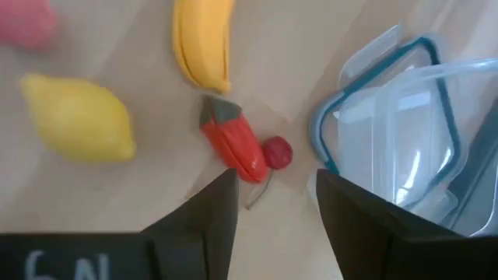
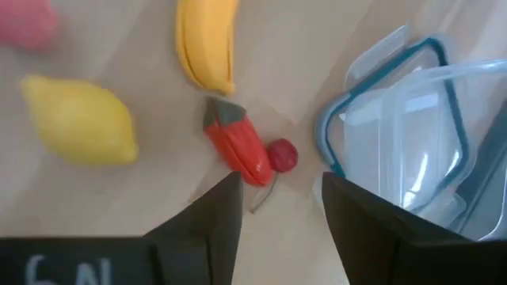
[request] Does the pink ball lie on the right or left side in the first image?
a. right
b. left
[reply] b
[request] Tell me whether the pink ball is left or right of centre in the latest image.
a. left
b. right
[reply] a
